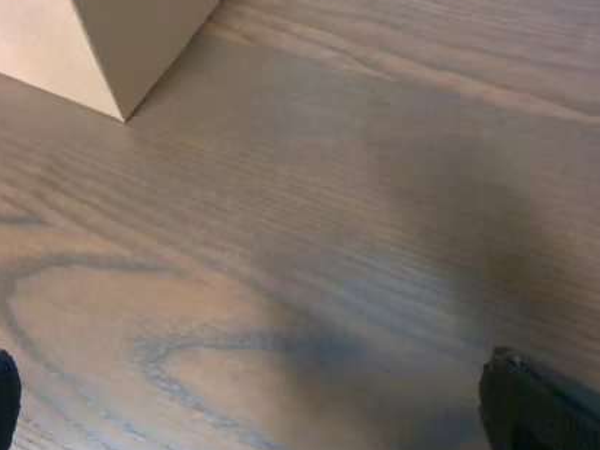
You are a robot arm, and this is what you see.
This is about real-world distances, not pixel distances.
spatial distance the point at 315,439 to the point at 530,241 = 16 centimetres
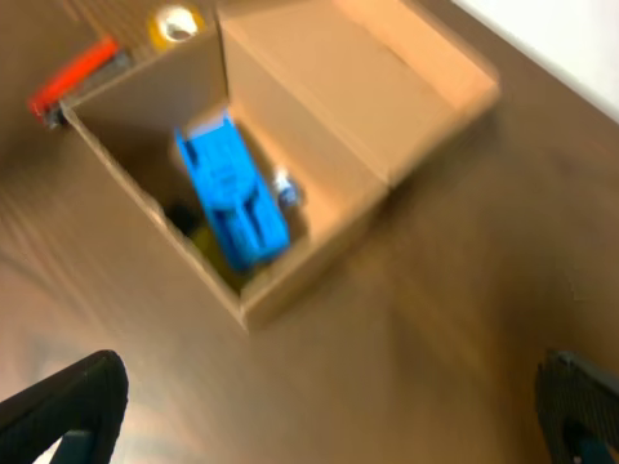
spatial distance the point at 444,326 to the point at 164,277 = 24 centimetres
